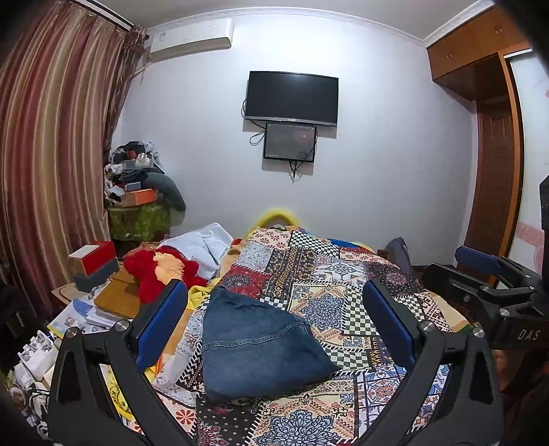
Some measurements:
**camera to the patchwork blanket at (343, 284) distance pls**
630 mm

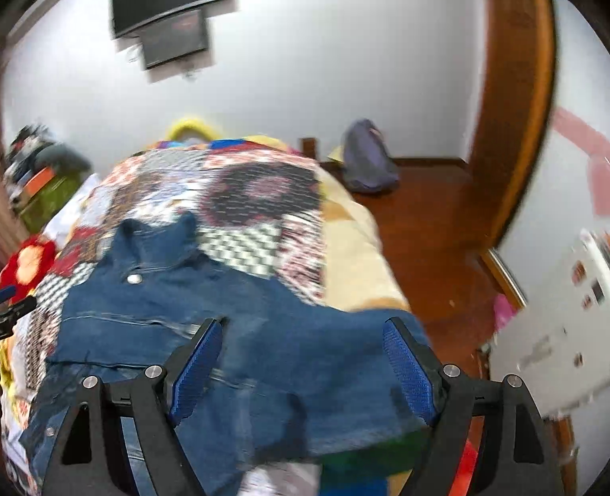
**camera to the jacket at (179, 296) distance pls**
333 mm

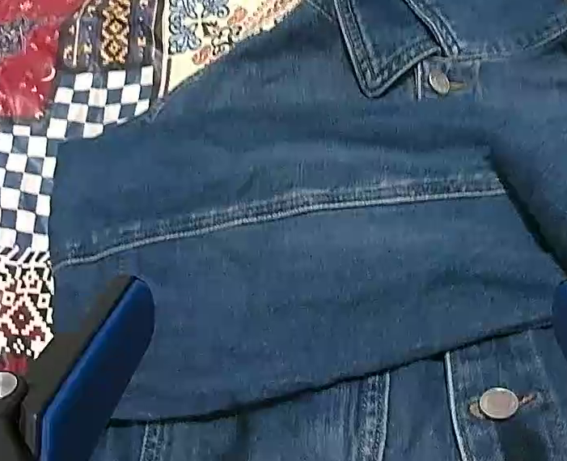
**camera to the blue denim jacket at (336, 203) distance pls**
266 mm

